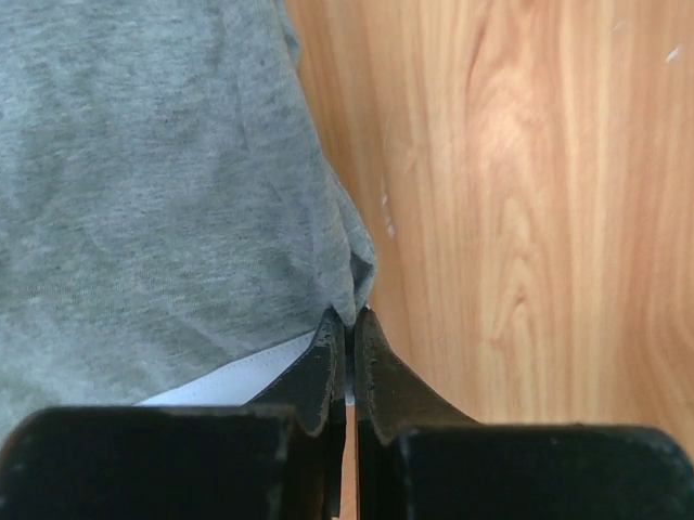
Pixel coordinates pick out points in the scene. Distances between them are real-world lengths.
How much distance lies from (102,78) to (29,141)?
0.098ft

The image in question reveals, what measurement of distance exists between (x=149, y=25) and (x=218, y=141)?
3.3 cm

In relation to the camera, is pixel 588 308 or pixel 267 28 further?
pixel 588 308

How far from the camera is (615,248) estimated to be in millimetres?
142

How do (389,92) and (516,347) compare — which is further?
(516,347)

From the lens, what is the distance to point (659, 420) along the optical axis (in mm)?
170

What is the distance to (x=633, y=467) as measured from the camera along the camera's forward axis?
0.03m

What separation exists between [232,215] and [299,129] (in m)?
0.04

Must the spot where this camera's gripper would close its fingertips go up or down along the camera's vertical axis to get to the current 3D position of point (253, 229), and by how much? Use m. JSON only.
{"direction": "up", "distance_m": 0.028}

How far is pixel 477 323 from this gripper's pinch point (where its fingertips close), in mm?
43

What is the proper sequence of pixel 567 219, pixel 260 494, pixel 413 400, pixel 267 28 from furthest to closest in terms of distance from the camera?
pixel 567 219, pixel 267 28, pixel 413 400, pixel 260 494

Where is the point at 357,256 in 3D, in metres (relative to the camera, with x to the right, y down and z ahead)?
(0.003, -0.001, 0.144)

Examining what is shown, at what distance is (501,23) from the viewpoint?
4.65 inches

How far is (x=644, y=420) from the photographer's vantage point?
6.71 inches

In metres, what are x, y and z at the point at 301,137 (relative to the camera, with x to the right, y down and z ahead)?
(-0.012, -0.033, 0.128)

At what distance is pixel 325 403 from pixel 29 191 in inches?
4.73

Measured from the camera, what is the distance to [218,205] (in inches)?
5.60

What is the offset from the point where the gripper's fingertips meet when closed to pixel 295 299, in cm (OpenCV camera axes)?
(-1.8, -0.6, 0.3)

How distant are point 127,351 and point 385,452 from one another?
147mm

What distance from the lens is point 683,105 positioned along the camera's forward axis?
4.89 inches

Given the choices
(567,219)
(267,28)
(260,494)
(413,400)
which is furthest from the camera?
(567,219)

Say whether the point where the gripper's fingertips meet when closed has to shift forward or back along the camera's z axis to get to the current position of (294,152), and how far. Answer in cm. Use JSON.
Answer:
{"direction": "back", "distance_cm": 1.9}

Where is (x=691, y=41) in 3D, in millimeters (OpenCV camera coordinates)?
(89, -56, 118)

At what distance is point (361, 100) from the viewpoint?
12.8 centimetres

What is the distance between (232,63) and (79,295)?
0.09 m

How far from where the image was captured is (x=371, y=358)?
0.334 feet

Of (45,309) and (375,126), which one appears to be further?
(45,309)
